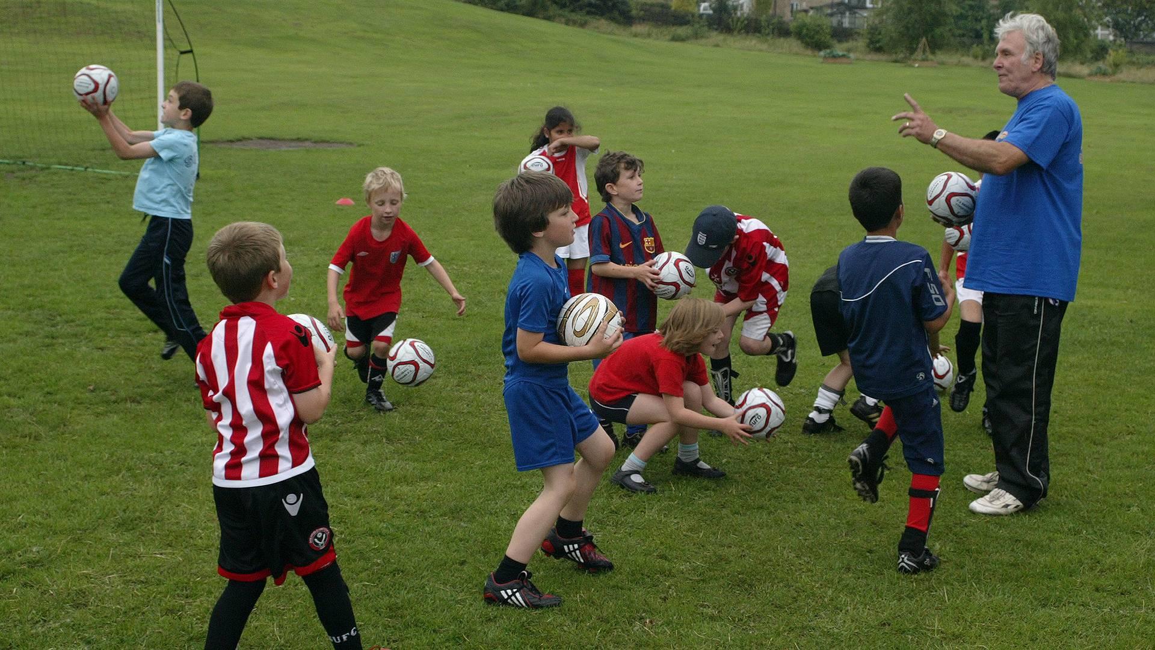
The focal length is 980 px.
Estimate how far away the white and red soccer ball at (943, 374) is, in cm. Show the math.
Opposite edges: (941, 354), (944, 390)
Actual size ≈ 25.8 cm
Size in pixels = √((944 - 941)² + (390 - 354)²) = 36 px
Depth = focal length × actual size / size in pixels = 980 × 25.8 / 36 = 702.3 cm
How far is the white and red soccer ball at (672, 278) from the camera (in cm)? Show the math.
Opposite edges: (674, 251), (674, 299)
Actual size ≈ 30.9 cm
Size in pixels = 299 - 251 = 48 px
Depth = focal length × actual size / size in pixels = 980 × 30.9 / 48 = 630.9 cm
